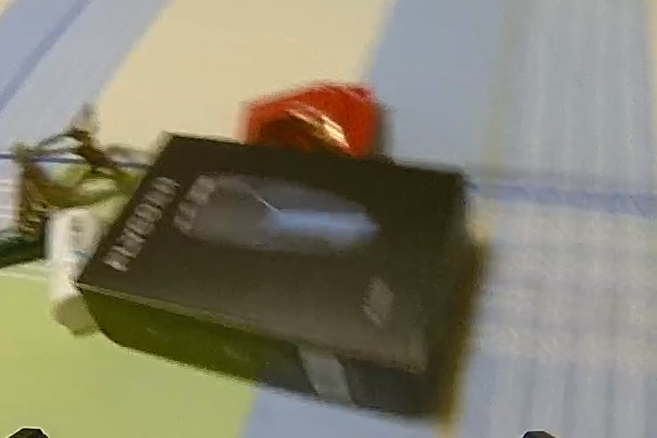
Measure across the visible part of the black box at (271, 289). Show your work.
Physical size ≈ 8.3 cm
Endpoints: (255, 380), (296, 152)
Apparent size = √((296 − 255)² + (380 − 152)²) = 232 px
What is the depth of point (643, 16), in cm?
32.5
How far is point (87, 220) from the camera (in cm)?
29.6
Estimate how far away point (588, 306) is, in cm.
24.1
